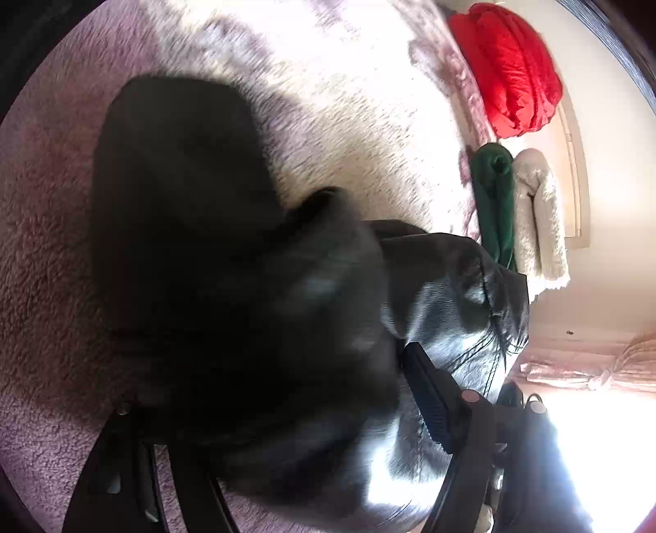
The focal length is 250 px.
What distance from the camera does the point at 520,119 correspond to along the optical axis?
57.2cm

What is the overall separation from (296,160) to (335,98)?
0.249 ft

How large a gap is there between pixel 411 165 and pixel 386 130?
49mm

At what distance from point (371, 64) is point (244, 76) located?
0.553ft

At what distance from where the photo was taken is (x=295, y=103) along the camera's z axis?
131 mm

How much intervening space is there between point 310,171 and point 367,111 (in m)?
0.102

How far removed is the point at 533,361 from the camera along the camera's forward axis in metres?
1.188

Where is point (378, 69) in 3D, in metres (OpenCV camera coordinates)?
(0.050, -0.221, 0.204)

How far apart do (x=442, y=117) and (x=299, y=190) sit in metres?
0.322

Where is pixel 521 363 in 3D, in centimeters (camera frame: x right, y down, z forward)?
(122.2, 58.6, 121.0)

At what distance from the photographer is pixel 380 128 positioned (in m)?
0.198

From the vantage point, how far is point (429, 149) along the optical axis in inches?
10.64

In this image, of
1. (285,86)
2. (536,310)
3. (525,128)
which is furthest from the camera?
(536,310)

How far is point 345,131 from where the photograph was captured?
0.166 meters

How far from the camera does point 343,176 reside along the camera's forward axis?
164mm

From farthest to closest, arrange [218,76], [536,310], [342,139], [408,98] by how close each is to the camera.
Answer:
[536,310], [408,98], [342,139], [218,76]

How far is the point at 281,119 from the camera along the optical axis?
0.410 feet

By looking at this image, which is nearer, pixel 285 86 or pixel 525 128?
pixel 285 86

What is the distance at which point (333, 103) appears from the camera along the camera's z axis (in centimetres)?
15.7

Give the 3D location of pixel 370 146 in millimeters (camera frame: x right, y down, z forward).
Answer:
(31, -104, 188)

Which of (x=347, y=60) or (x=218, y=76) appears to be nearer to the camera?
(x=218, y=76)

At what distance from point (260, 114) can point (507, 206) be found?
369 mm

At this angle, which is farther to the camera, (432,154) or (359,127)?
(432,154)
